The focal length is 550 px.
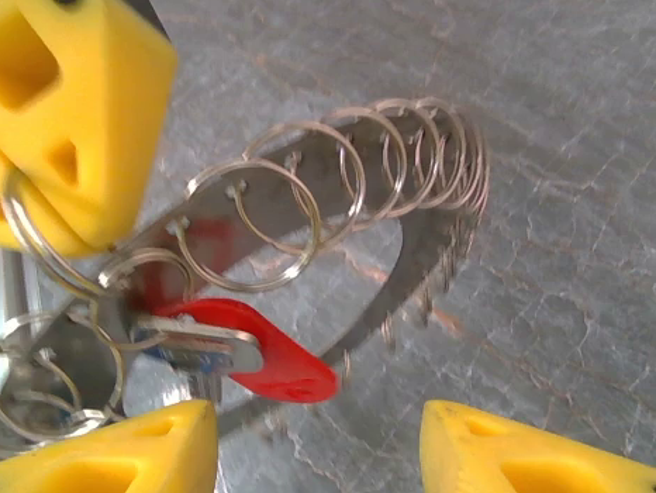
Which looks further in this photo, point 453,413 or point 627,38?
point 627,38

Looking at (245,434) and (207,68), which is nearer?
(245,434)

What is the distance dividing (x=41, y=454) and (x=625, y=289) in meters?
0.230

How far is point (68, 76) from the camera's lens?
7.2cm

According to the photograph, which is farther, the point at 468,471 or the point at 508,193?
the point at 508,193

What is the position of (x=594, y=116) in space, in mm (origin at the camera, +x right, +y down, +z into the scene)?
(137, -67, 281)

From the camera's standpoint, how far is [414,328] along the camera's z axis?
0.251m

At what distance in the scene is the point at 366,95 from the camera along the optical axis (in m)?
0.333

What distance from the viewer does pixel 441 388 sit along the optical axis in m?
0.235

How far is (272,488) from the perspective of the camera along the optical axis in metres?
0.233

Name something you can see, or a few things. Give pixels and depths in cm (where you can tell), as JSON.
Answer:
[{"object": "red key", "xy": [270, 366], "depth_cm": 11.6}, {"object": "keyring", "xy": [415, 271]}]

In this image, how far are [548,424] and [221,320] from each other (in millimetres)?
164

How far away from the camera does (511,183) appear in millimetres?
275

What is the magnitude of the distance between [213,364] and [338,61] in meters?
0.286

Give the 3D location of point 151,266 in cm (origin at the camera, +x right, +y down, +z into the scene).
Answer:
(-3.1, 0.3, 9.5)

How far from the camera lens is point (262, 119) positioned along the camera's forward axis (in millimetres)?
347

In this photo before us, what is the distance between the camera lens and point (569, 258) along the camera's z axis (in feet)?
0.812

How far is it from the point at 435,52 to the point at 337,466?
243 mm
